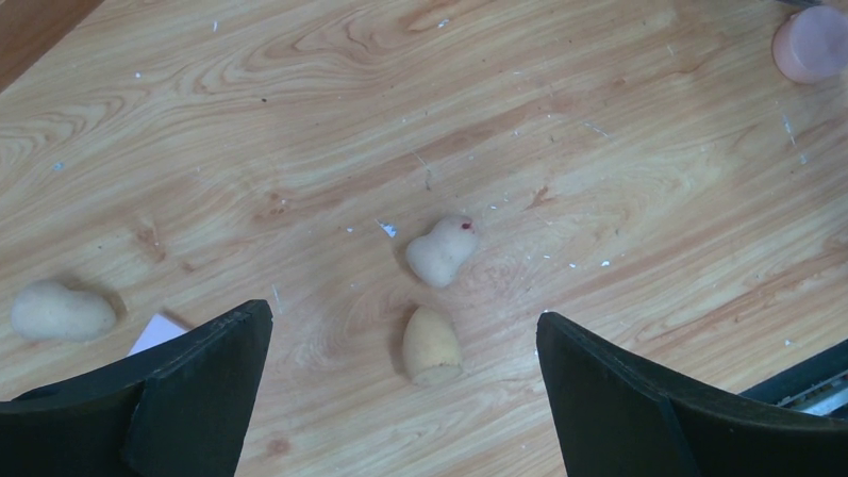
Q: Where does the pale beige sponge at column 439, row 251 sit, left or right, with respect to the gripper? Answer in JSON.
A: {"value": "right"}
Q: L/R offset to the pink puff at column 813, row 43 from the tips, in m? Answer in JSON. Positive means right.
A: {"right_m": 0.309}
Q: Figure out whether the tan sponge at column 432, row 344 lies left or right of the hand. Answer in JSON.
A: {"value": "right"}
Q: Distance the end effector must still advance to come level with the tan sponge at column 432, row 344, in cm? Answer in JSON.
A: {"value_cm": 6.9}
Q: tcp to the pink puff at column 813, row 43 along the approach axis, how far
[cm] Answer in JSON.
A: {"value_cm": 27.6}
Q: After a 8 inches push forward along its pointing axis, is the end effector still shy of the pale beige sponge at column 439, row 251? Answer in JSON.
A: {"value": false}
